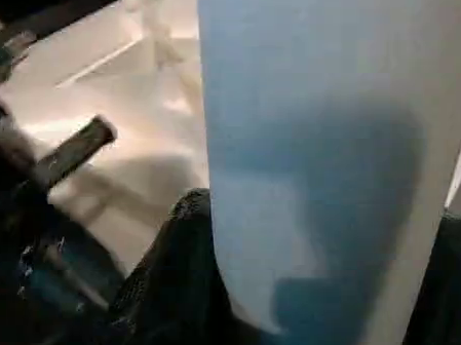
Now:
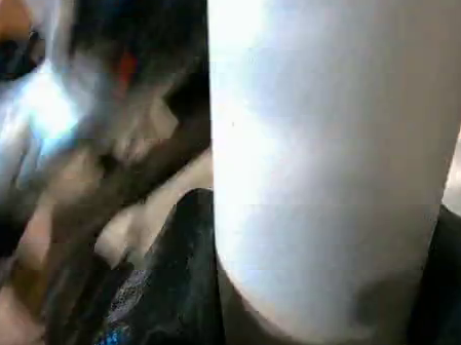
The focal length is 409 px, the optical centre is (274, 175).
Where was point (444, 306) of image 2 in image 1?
on the gripper
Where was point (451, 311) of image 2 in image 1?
on the gripper
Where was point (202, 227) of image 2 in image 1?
on the gripper
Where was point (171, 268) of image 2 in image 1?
on the gripper
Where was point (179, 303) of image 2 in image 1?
on the gripper
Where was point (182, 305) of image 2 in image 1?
on the gripper
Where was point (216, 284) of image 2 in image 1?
on the gripper
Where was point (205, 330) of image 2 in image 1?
on the gripper
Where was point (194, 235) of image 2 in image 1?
on the gripper
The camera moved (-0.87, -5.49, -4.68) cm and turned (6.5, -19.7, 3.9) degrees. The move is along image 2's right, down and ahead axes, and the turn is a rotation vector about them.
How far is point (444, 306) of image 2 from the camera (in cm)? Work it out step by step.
Match in image 1: it moves with the camera, so can't triangulate
Depth by eye ≈ 7.4 cm
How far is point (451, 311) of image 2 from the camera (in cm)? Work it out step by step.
Match in image 1: it moves with the camera, so can't triangulate
Depth by eye ≈ 7.1 cm
